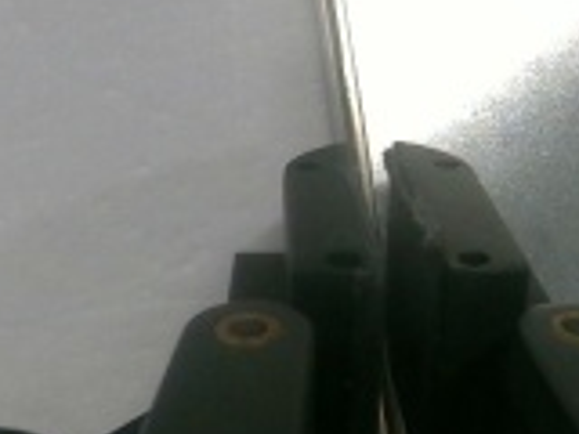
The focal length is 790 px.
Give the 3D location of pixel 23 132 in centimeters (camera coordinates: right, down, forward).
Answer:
(-3.6, -1.1, 10.9)

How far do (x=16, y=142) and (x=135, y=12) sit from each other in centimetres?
2.4

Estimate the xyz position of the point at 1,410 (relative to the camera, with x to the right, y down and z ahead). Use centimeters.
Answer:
(-3.8, 2.6, 10.4)

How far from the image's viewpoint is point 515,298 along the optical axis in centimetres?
7.8

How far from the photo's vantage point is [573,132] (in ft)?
0.373

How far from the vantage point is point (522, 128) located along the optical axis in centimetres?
11.3

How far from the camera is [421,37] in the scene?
0.374ft

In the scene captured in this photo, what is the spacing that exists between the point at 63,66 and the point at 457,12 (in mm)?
56

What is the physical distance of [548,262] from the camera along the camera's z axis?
0.111 meters

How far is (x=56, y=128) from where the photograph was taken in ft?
0.359

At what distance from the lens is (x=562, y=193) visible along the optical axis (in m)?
0.112

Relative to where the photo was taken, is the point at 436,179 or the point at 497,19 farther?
the point at 497,19

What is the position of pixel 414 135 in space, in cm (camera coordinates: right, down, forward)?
(1.8, -1.1, 11.2)

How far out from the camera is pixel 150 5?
0.369 feet

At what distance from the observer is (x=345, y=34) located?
113mm

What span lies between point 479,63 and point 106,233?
0.058 metres

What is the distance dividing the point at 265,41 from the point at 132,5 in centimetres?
1.9

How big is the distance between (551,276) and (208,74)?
5.6 centimetres

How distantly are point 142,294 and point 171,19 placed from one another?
0.039 metres
